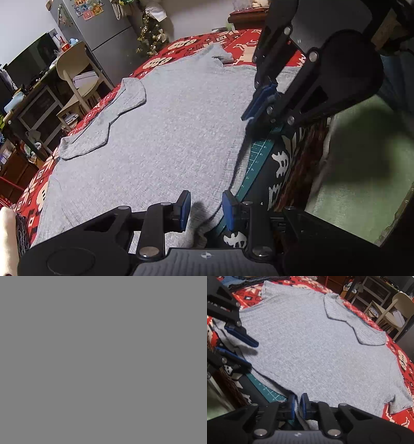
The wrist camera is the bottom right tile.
### How far does the green cutting mat at 268,391 sit from the shirt at 310,342?
0.132 meters.

### How far does the surface at 340,433 sit from the surface at 357,380?
0.200 meters.

### How far does the surface at 254,279 sit from the surface at 318,441?
0.455 meters.

